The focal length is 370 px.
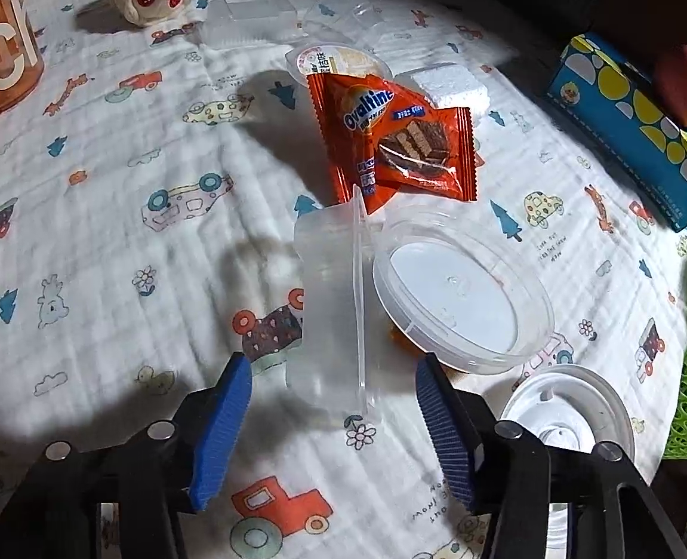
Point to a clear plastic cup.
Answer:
(332,303)

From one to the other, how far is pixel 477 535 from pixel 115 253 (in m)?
0.224

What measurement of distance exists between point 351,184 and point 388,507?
0.520ft

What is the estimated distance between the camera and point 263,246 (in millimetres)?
178

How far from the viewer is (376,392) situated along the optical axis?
15.8 cm

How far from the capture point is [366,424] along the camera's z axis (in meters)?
0.151

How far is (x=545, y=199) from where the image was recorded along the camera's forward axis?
24.0 cm

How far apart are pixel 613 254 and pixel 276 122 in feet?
0.882

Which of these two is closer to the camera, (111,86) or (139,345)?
(139,345)

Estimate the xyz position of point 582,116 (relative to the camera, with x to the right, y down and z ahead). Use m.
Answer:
(0.252, -0.166, 0.296)

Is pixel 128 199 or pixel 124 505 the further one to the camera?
pixel 128 199

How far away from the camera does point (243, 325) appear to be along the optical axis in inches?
6.27

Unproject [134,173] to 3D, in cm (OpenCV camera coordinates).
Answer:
(-11.9, -6.0, 18.0)

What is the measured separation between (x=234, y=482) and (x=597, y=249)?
0.277 m

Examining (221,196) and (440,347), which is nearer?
(440,347)

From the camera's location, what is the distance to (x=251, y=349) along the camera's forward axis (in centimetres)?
15.5

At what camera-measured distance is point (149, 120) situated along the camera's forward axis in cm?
19.9

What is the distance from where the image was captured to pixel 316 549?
4.83 inches
